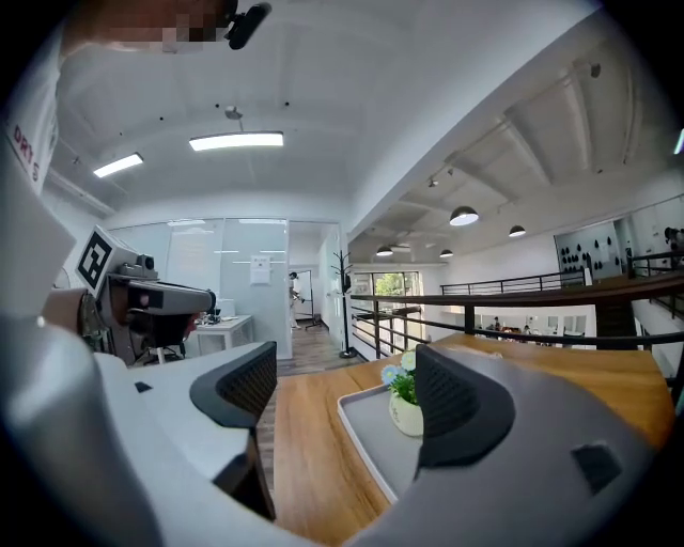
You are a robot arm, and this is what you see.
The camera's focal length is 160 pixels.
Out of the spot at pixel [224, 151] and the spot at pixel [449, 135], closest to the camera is the spot at pixel [449, 135].
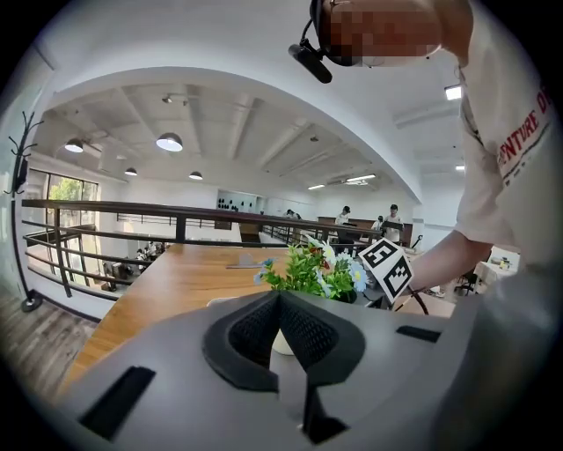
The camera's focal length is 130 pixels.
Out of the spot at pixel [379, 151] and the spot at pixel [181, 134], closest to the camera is the spot at pixel [379, 151].
